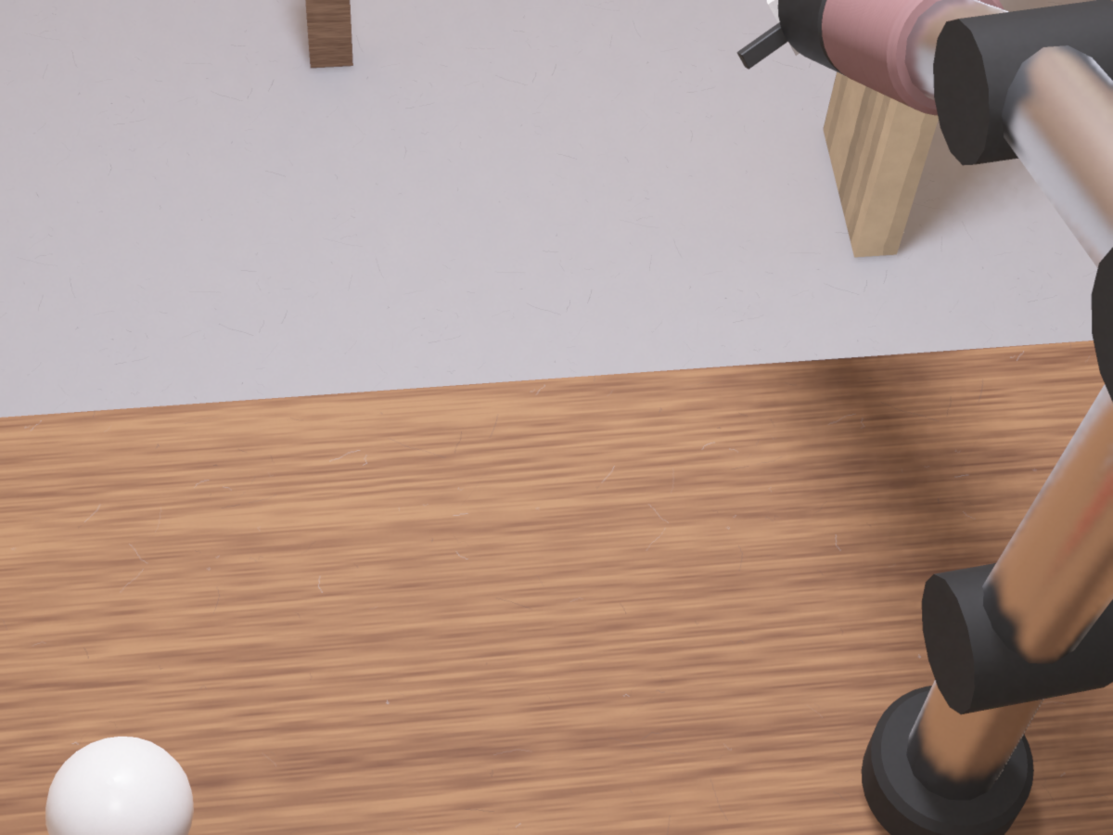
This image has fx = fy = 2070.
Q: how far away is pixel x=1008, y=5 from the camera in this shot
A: 2537 mm
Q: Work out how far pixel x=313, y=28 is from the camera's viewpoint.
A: 2364 mm
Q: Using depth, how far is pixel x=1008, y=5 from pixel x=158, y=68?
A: 1032 mm
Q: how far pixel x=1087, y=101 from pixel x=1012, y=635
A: 218 mm
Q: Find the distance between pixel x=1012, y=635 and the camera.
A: 835 mm
